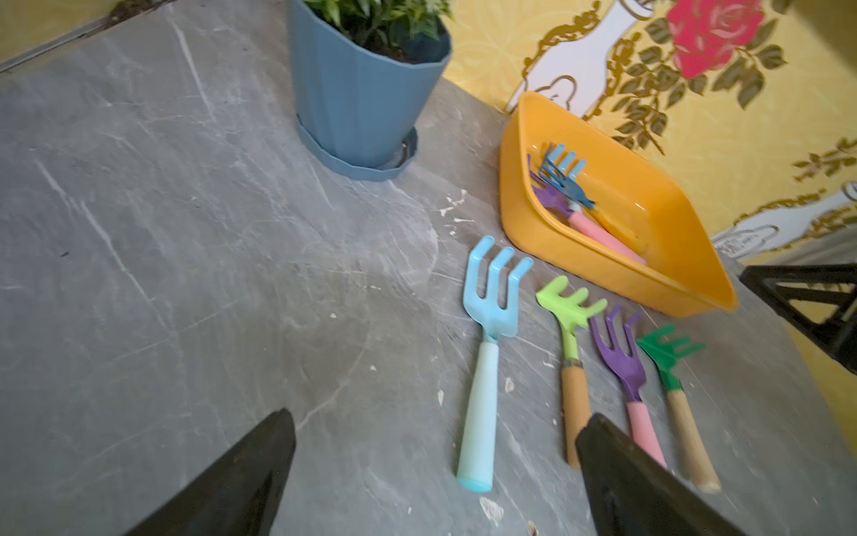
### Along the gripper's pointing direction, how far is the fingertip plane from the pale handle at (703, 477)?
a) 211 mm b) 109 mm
b

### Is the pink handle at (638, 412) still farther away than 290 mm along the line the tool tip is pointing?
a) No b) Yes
a

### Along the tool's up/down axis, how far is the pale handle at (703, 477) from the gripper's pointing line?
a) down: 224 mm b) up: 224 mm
a

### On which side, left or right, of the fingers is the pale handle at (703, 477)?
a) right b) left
a

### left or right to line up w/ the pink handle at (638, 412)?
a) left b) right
b

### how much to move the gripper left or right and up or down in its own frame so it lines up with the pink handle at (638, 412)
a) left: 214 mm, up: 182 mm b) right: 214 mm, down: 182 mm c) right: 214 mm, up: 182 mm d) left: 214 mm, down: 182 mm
b

